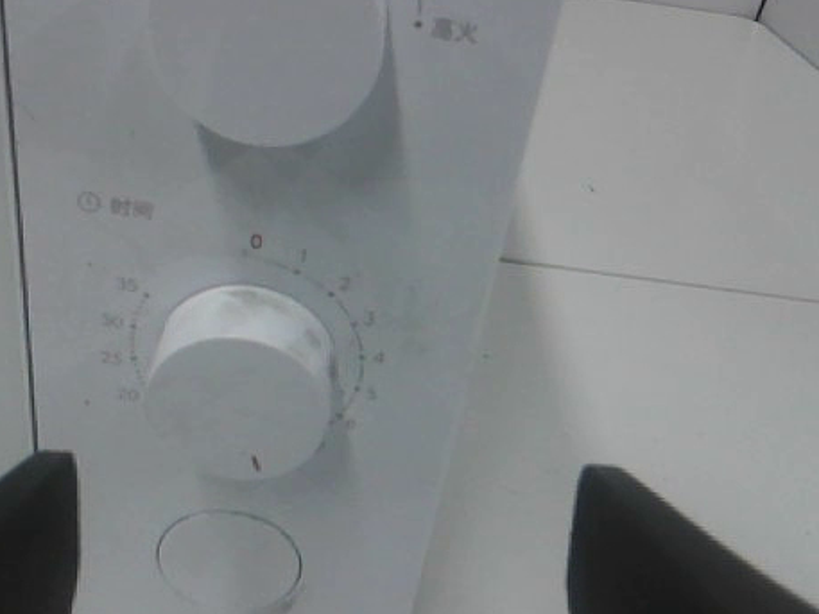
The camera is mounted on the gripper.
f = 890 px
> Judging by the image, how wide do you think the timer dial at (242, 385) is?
about 35 mm
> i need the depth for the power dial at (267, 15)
about 137 mm
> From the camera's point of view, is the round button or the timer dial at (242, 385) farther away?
the round button
